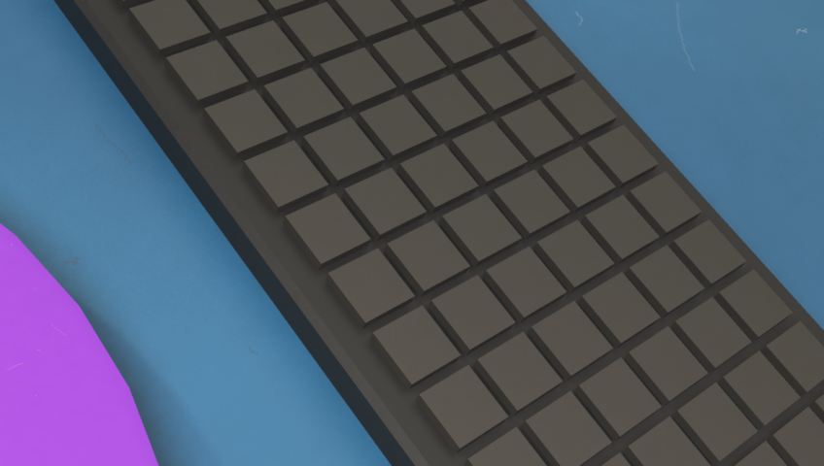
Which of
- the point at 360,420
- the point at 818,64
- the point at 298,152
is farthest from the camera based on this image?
the point at 818,64

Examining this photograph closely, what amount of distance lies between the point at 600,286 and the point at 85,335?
0.438ft

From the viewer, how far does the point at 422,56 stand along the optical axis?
1.111ft

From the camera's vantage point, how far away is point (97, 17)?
12.44 inches

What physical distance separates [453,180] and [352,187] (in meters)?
0.03

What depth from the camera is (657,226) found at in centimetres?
33.0

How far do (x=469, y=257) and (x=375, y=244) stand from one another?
25mm

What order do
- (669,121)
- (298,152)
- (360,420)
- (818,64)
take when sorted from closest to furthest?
1. (360,420)
2. (298,152)
3. (669,121)
4. (818,64)

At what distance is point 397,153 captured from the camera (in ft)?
1.04

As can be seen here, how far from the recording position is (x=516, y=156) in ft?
1.07

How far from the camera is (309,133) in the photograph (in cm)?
31.5

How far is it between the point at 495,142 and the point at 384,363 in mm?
80

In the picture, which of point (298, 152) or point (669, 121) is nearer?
point (298, 152)

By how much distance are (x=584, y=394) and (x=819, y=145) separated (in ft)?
0.51

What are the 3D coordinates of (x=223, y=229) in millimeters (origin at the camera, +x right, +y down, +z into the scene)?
(-49, -1, 303)

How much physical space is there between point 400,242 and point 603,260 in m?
0.06

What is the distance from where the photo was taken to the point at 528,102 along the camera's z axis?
13.59 inches

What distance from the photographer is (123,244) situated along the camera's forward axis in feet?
0.97

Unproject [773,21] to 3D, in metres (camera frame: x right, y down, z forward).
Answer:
(0.132, -0.077, 0.424)

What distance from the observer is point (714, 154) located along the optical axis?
0.38 metres

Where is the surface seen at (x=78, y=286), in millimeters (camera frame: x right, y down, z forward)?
(-82, 13, 285)

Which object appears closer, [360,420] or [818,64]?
[360,420]
